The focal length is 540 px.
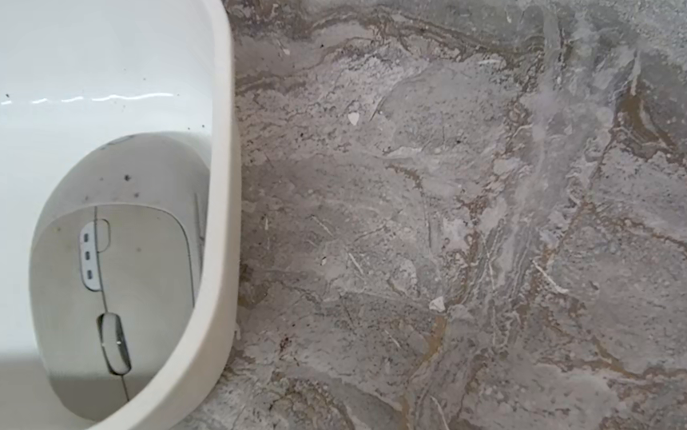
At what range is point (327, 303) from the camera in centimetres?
21.1

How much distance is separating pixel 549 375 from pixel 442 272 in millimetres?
55

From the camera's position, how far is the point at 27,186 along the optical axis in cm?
23.8

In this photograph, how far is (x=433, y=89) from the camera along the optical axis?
0.248 metres

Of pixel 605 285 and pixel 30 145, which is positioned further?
pixel 30 145

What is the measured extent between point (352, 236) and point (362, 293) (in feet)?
0.076

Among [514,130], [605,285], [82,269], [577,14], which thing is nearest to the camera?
[82,269]

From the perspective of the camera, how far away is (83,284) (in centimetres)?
17.8

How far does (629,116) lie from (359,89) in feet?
0.391

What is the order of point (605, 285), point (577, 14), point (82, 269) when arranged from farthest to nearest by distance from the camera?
point (577, 14), point (605, 285), point (82, 269)

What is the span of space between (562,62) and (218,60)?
157 millimetres

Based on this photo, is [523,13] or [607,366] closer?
[607,366]

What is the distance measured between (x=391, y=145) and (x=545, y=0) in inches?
4.04

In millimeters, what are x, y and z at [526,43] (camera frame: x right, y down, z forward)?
(84, -71, 255)

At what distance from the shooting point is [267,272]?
0.218m

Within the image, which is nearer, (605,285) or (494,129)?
(605,285)

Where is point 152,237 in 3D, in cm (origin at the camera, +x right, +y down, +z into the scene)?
(-6.3, 0.8, 18.1)

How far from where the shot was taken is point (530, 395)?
0.627 ft

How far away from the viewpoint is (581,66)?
24.8 cm

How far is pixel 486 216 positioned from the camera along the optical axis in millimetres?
221

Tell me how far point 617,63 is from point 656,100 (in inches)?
0.91

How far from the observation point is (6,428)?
0.643ft

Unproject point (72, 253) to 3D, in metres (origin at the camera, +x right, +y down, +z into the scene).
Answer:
(-0.091, 0.013, 0.183)
